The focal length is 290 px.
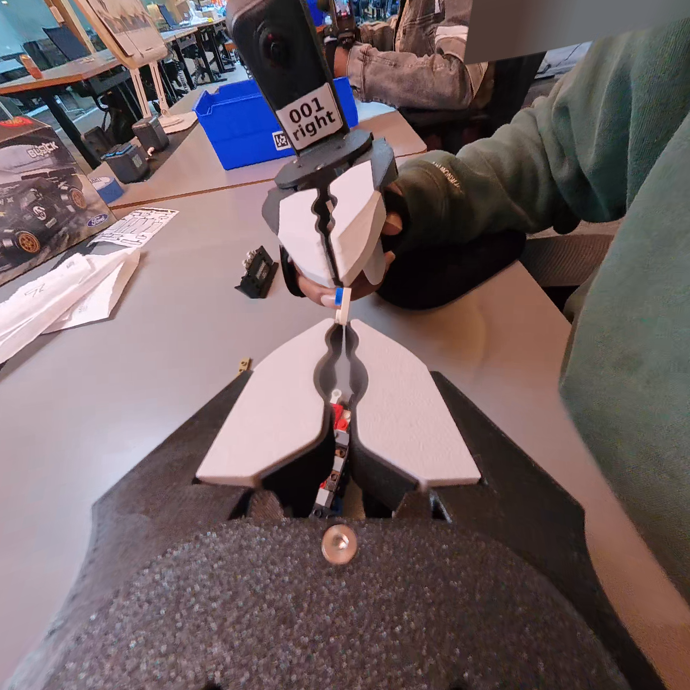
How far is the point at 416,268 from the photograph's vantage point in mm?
294

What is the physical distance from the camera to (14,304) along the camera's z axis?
355mm

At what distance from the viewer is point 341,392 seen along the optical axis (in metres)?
0.217

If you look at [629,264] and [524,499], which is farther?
[629,264]

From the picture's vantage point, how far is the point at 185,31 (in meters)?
3.847

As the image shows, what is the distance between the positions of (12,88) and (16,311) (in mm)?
3103

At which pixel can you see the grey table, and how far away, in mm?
(168,336), 308 mm

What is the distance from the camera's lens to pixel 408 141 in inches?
22.10

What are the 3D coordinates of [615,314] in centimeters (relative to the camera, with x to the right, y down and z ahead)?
(16.5, -1.8, 17.7)

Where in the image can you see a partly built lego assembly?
(337, 448)

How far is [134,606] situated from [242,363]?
0.234 m

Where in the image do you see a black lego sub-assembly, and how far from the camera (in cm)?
(257, 274), 32.8 cm

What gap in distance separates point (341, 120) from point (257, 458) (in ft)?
0.773

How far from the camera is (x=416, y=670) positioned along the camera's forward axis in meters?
0.037

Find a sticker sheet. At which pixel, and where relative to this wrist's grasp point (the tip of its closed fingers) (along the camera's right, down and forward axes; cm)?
(134,228), offset (-33.9, -18.0, 32.5)

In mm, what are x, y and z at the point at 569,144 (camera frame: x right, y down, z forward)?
(204, -182, 263)

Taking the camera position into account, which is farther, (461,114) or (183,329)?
(461,114)

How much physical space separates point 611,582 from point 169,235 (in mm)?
587

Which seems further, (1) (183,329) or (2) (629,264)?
(1) (183,329)

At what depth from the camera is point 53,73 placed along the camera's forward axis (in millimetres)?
2276

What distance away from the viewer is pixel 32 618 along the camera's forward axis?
170mm
